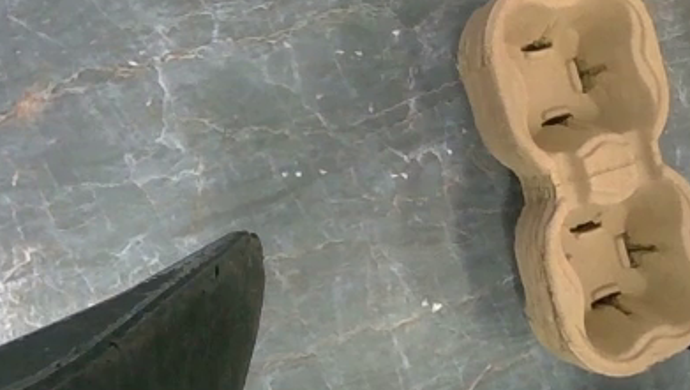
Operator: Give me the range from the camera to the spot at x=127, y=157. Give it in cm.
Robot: About 41.6 centimeters from the camera.
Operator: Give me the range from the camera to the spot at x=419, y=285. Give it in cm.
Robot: About 44.7 centimeters from the camera.
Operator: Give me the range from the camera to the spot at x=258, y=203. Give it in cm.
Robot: About 42.9 centimeters from the camera.
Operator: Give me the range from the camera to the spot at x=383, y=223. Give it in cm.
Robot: About 44.3 centimeters from the camera.
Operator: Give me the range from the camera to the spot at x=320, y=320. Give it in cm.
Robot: About 43.5 centimeters from the camera.
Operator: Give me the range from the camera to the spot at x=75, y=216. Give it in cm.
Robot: About 41.1 centimeters from the camera.
